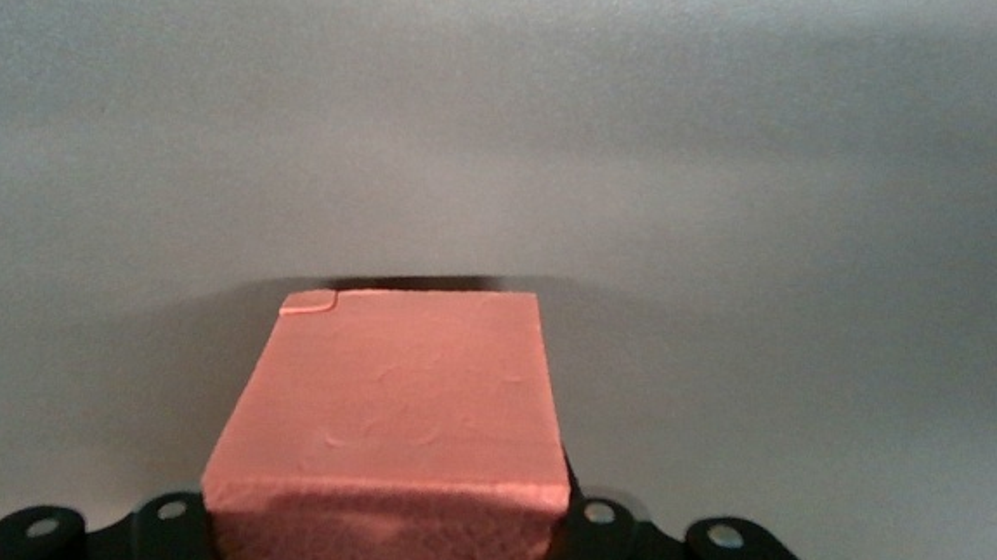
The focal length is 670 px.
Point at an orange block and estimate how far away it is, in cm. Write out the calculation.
Position in the image: (385, 481)
Endpoints: (212, 456), (562, 456)
Apparent size = 562 − 212 = 350 px
Actual size ≈ 5.8 cm
Distance from the camera = focal length × actual size ÷ apparent size = 670 × 5.8 ÷ 350 = 11.1 cm
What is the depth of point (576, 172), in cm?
16.6
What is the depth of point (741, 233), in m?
0.17
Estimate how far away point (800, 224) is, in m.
0.17
